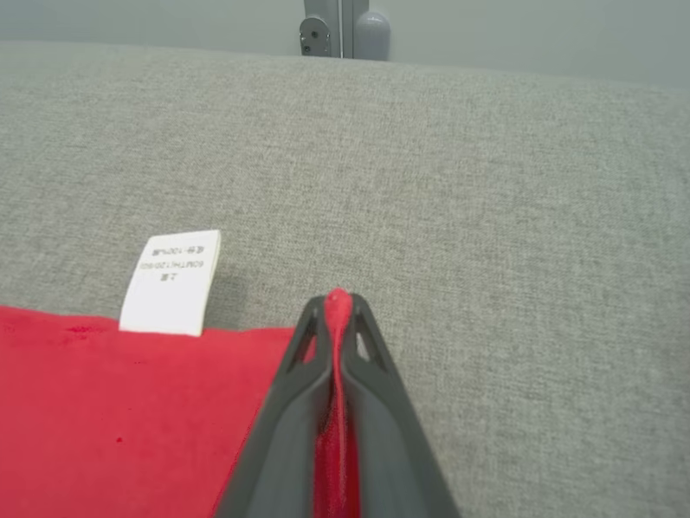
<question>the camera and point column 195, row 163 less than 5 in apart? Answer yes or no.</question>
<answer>no</answer>
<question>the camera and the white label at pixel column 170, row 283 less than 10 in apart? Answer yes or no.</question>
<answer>yes</answer>
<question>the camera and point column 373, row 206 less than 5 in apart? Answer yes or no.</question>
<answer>no</answer>
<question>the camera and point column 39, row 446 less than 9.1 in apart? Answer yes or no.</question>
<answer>yes</answer>
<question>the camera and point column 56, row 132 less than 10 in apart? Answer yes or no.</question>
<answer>yes</answer>
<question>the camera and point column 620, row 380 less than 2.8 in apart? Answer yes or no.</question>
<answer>no</answer>
